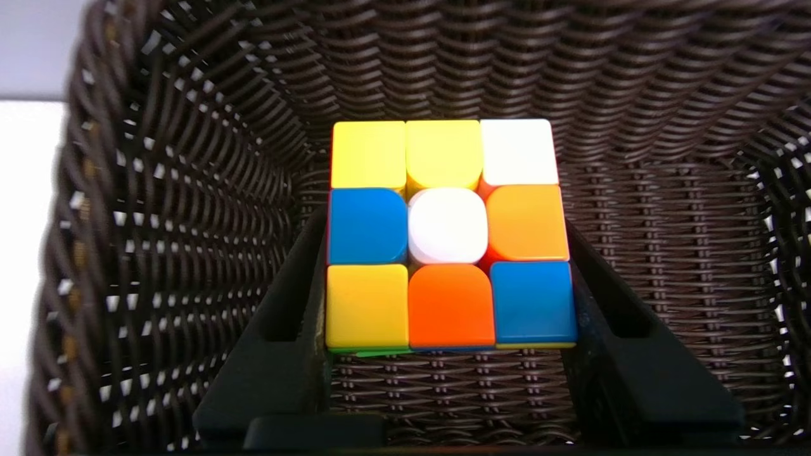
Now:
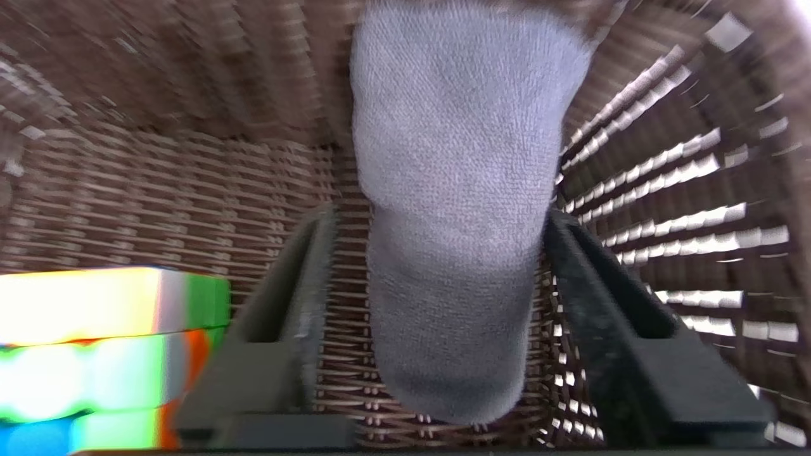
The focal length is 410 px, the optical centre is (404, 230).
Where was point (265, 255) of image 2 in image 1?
hidden
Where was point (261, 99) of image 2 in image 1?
hidden
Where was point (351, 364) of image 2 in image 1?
hidden
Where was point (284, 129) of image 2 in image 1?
hidden
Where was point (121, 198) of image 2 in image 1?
hidden
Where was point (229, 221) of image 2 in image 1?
hidden
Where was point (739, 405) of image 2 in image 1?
on the gripper
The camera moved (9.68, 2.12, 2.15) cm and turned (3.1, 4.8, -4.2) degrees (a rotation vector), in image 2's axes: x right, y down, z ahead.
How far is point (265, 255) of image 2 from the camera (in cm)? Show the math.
Same point in image 1: hidden, so can't triangulate
Depth ≈ 17.9 cm
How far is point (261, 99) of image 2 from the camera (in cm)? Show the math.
Same point in image 1: hidden, so can't triangulate
Depth ≈ 16.6 cm
